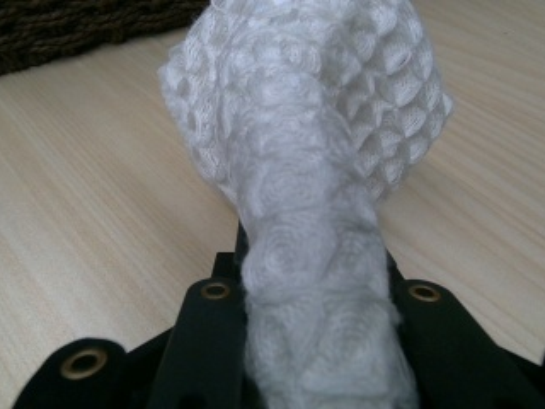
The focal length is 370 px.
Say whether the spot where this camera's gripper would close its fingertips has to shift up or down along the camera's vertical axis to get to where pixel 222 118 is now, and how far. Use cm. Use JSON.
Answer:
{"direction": "up", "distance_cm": 2.7}

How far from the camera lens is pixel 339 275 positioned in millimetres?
65

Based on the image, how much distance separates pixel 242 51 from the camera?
86 mm

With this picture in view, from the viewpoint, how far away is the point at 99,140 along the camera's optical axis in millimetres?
178

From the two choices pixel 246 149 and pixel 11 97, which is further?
pixel 11 97

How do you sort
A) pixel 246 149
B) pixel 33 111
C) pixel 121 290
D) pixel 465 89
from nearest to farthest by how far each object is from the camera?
pixel 246 149
pixel 121 290
pixel 33 111
pixel 465 89

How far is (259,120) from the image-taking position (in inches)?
3.10

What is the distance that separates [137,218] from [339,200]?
0.368 feet

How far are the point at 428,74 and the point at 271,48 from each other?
45 mm

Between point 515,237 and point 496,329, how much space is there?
44 mm

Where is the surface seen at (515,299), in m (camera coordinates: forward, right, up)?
(0.147, 0.095, -0.037)

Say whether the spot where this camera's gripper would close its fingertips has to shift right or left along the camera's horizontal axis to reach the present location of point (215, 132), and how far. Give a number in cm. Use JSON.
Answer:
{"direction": "left", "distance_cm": 2.1}

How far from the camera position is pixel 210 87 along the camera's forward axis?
0.10m

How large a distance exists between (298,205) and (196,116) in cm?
5.2

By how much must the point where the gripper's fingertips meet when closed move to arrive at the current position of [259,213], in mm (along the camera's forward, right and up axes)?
(-40, -8, 5)

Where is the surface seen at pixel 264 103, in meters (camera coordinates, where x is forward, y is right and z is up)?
(0.080, -0.002, 0.022)

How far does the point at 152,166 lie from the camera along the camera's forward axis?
0.564 feet

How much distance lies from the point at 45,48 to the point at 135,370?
200mm

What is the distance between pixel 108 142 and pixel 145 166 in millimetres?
25

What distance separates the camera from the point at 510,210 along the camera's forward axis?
16.8cm

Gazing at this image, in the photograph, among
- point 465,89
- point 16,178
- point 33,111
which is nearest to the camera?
point 16,178

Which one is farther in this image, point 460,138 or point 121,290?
point 460,138

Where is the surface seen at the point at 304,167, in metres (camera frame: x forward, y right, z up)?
(0.073, 0.006, 0.007)

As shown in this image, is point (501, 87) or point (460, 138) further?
point (501, 87)

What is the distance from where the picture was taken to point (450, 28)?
233 mm

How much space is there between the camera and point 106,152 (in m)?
0.17

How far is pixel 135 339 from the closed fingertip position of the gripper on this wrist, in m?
0.07
